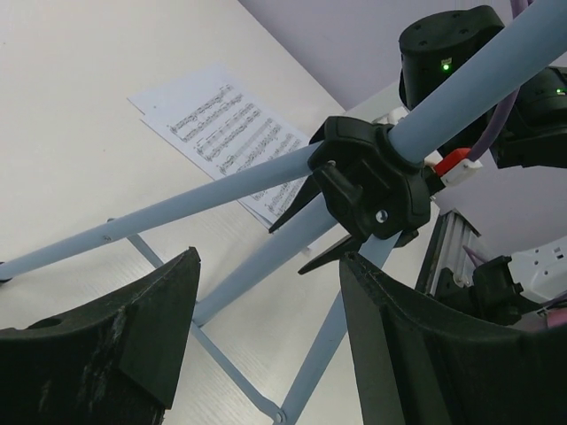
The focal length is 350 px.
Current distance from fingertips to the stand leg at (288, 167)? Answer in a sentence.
Right now, the stand leg at (288, 167) is 4.5 cm from the gripper tips.

